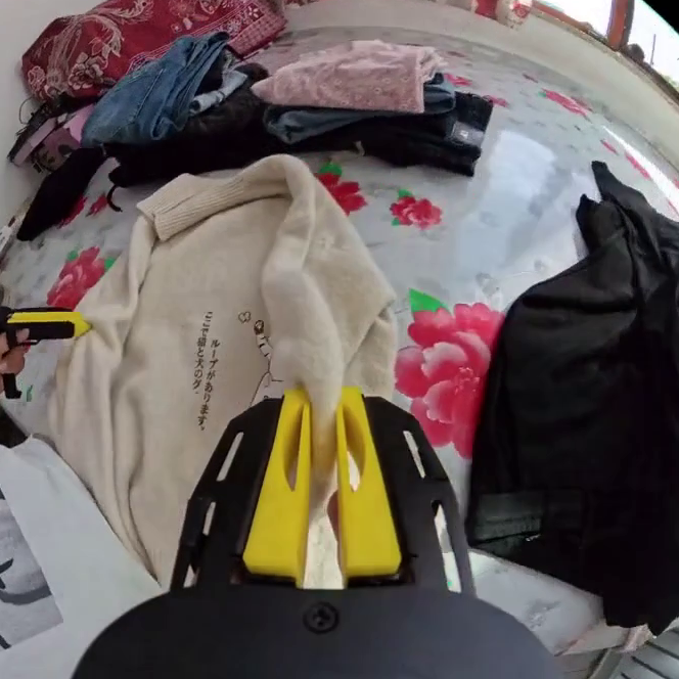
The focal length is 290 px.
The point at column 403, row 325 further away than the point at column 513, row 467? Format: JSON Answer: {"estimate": true}
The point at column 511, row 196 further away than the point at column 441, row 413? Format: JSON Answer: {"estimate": true}
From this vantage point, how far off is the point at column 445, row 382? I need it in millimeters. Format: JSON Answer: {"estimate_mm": 328}
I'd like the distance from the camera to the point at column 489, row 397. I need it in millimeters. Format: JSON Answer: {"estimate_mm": 309}
